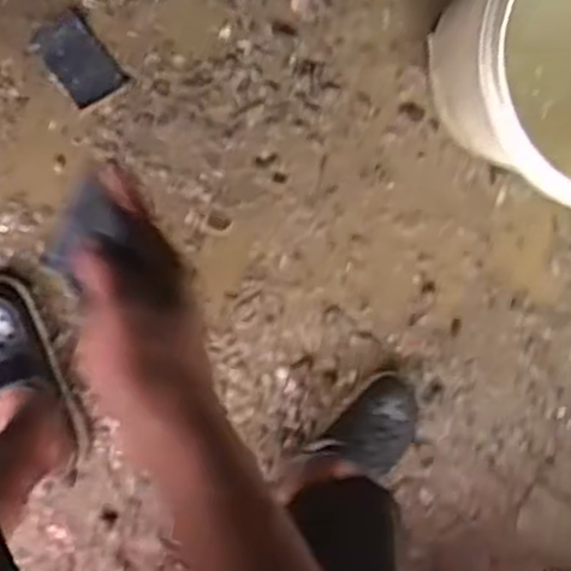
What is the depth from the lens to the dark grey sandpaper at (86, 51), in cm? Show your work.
Edges: (49, 20), (106, 97)
Real size parallel to the image plane ≈ 11.9 cm
Size in pixels = √((106 - 49)² + (97 - 20)²) = 96 px
Focal length ≈ 930 px
Depth = focal length · real size / size in pixels = 930 · 11.9 / 96 = 115.3 cm
